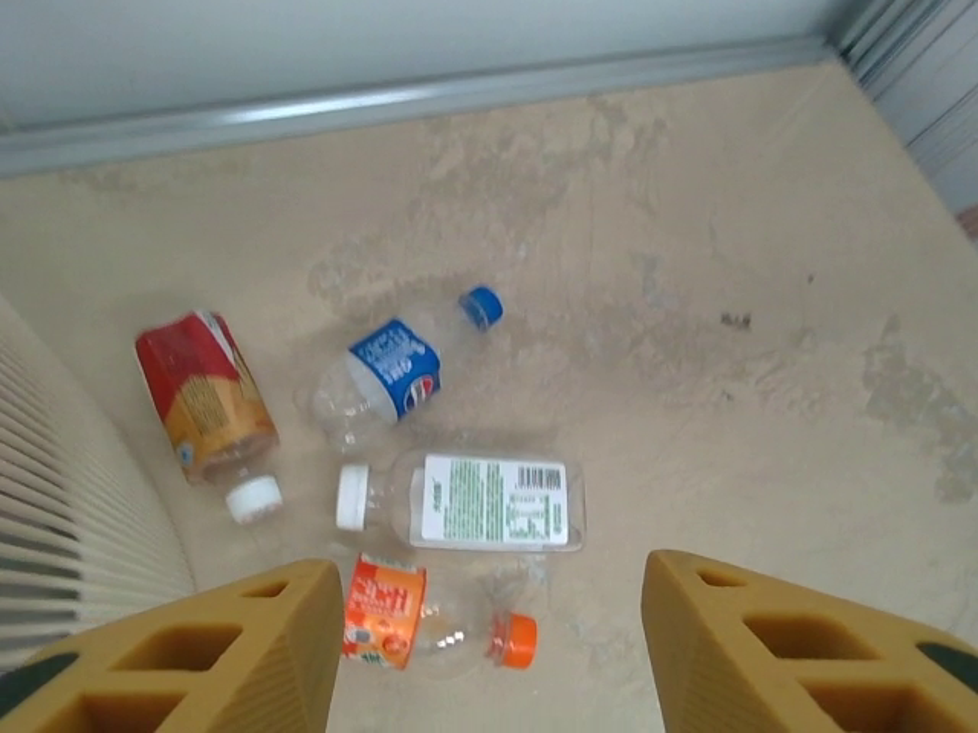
Which way is the orange-red label at 385,596 from the gripper, left or right?

left

Seen from my wrist camera, is the orange-red label at 385,596 above or below my line, and how far, in centimeters? Round it.

down 19 cm

Would a 30 cm advance of the TCP along its approach vector fall short of the white-and-green label at 480,500? Reply YES or NO.

NO

Along the gripper's forward direction, how far do the fingertips have left to the orange-red label at 385,596, in centimeters? Round it.

17 cm

